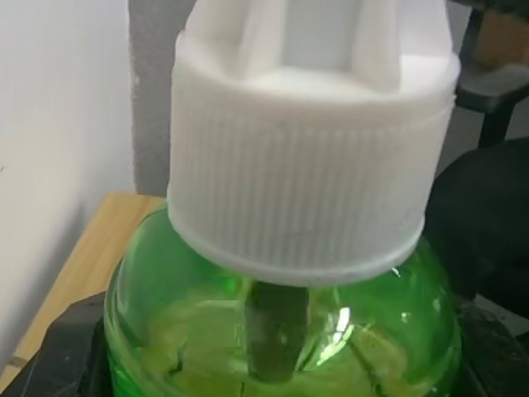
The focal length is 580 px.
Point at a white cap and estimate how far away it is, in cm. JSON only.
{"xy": [317, 66], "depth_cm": 5.5}
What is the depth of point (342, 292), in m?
0.061
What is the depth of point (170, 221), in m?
0.067
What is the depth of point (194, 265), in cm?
6.3
